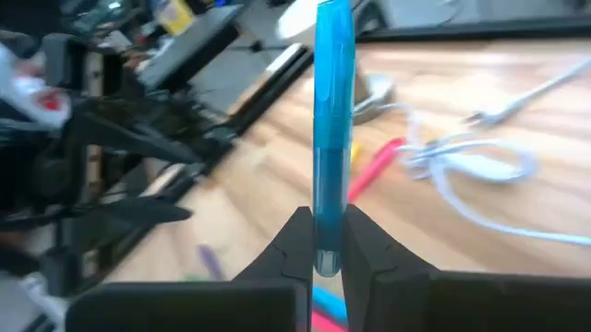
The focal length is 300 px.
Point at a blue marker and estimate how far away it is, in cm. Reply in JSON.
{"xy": [335, 36], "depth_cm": 8.1}
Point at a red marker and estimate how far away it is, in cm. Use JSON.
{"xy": [386, 153], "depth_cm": 36.5}
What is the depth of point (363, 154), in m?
0.397
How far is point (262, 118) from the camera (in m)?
0.636
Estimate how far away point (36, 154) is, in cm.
19.9
